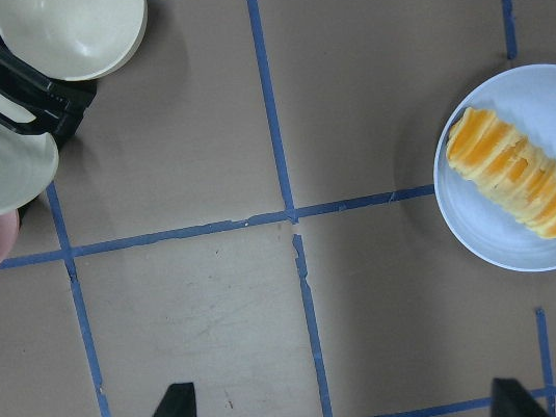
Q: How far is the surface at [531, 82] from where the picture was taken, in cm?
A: Approx. 45.9 centimetres.
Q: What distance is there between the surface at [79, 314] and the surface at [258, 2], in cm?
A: Approx. 37.4 centimetres.
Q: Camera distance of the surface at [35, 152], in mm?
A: Approx. 479 millimetres.
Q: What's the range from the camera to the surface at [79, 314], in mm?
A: Approx. 527 millimetres.
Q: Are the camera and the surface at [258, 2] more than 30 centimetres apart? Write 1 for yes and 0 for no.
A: 1
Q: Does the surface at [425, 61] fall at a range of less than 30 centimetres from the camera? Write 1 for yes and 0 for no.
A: 0
